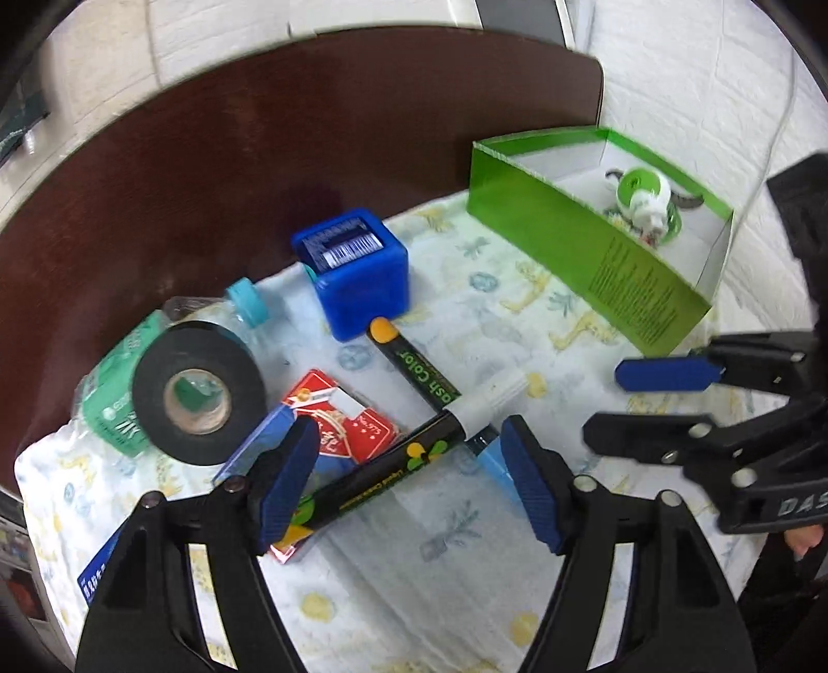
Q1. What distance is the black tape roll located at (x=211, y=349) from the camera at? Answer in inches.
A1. around 5.0 in

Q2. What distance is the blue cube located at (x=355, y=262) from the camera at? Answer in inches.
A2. around 6.2 in

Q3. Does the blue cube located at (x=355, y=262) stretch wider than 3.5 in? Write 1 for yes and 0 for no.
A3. 0

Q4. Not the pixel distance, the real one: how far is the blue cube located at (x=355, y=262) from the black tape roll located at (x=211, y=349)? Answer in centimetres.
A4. around 8.4 cm

